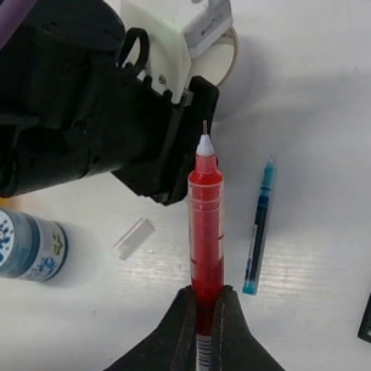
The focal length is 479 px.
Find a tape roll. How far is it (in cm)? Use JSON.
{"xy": [16, 245], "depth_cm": 42.2}
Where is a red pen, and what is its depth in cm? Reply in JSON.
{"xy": [207, 212], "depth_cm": 12.7}
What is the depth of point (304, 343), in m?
0.39
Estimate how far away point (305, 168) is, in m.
0.41
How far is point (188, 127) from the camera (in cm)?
33.7
